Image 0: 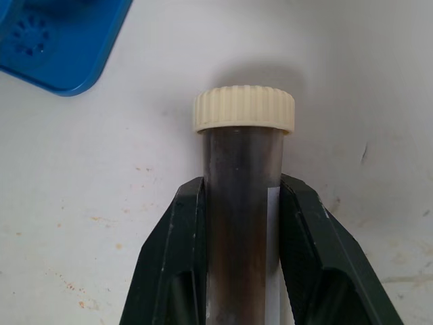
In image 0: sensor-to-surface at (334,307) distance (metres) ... 0.061
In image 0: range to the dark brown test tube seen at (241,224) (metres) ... 0.079
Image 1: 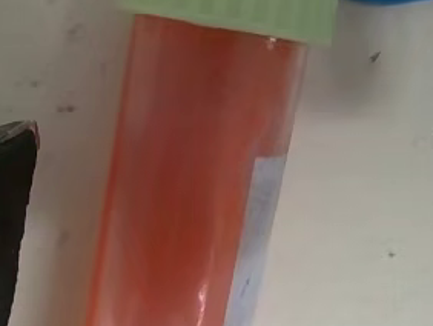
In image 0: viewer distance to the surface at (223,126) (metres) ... 0.080
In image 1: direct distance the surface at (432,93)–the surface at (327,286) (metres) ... 0.046
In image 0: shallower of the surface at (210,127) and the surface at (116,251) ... surface at (210,127)
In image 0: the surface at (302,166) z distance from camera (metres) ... 0.103
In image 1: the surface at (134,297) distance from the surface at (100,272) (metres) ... 0.008
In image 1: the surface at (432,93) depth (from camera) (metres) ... 0.128
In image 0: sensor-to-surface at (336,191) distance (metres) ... 0.101
